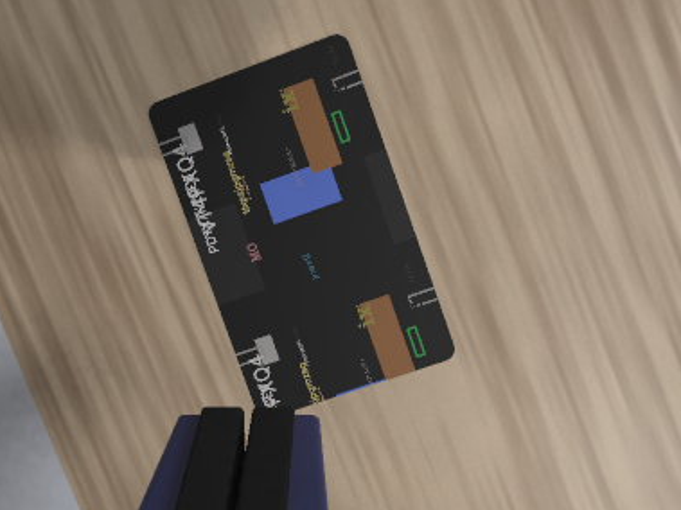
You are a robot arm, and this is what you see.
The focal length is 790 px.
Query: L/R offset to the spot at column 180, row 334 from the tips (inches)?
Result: Maybe 1.2 in to the left.
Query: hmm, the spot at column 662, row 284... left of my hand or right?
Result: I'm going with right.
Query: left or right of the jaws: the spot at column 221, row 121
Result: Looks like left.
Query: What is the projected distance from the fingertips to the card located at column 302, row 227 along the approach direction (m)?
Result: Approx. 0.103 m.
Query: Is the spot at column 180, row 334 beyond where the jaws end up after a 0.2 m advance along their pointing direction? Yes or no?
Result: no
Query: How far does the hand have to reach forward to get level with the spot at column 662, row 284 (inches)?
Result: I'd say 3.5 in.
